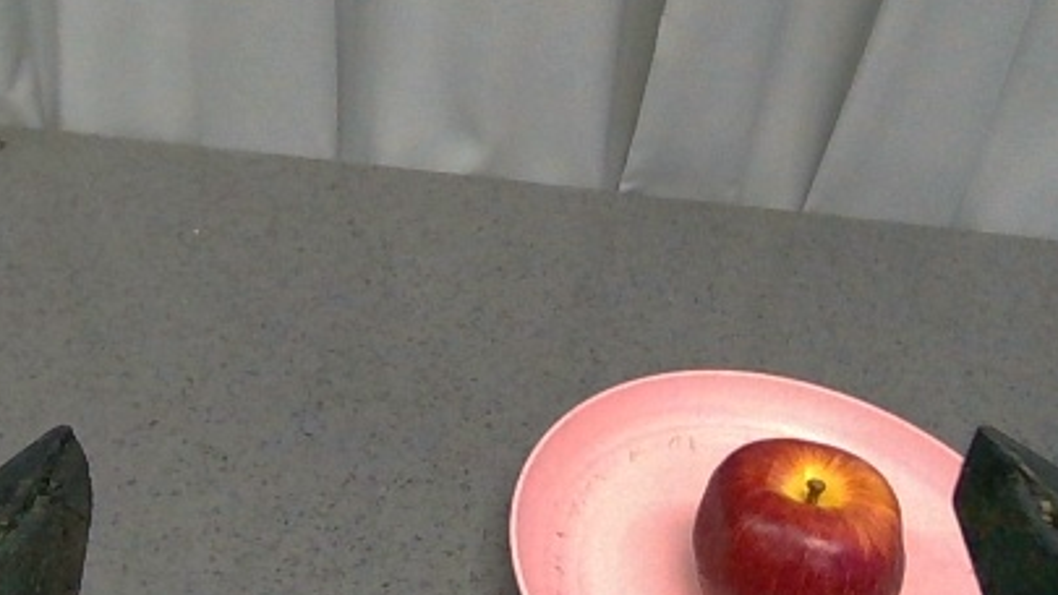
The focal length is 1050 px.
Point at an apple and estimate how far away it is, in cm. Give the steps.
Position in the image: (798, 544)
Edge pixels: (696, 550), (902, 550)
Size in pixels = 902 − 696 = 206 px
Actual size ≈ 7.2 cm
Distance = focal length × actual size / size in pixels = 1050 × 7.2 / 206 = 36.7 cm
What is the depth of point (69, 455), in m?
0.09
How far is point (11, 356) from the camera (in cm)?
54.9
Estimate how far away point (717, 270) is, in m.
0.65
